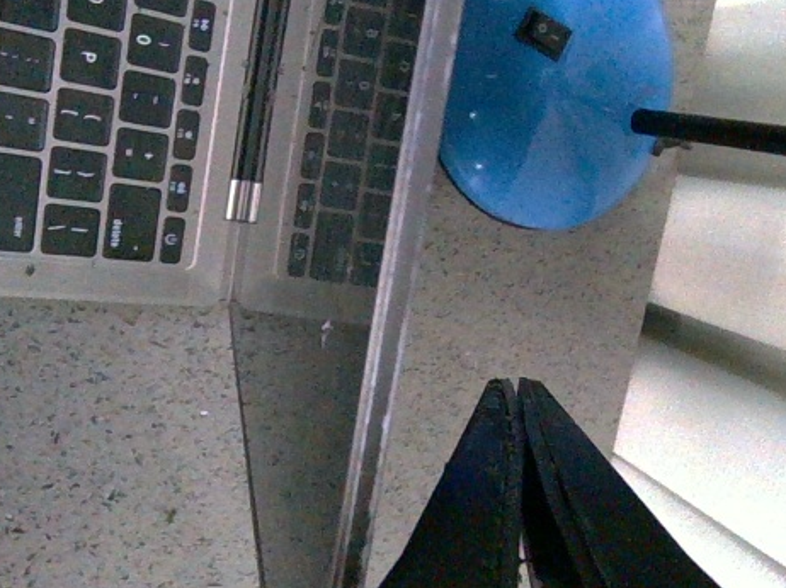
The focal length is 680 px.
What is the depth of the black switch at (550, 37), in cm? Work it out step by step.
Real size ≈ 2.0 cm
Edges: (523, 21), (566, 47)
Apparent size = √((566 - 523)² + (47 - 21)²) = 50 px
Distance = focal length × real size / apparent size = 680 × 2.0 / 50 = 27.2 cm
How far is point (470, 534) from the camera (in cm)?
6.8
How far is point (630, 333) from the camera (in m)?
0.39
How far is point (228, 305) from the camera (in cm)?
26.0
